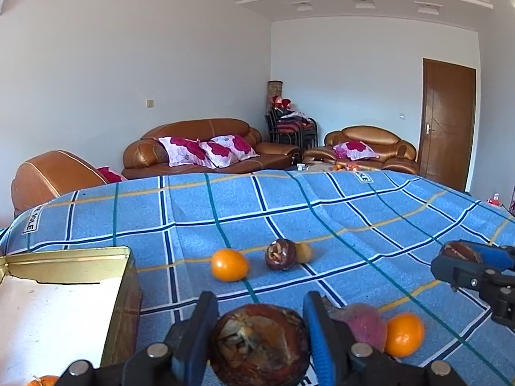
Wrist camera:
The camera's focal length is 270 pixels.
Question: Does `assert z(the dark brown wrinkled fruit located at column 258, row 348) >= z(the round orange tangerine located at column 229, row 264)` pass, with z the distance along the camera's optical axis?
Answer: no

Question: Leaving out the nearer of the round orange tangerine located at column 229, row 264 and the dark brown wrinkled fruit located at column 258, row 348 to the camera, is the dark brown wrinkled fruit located at column 258, row 348 the one left?
Answer: no

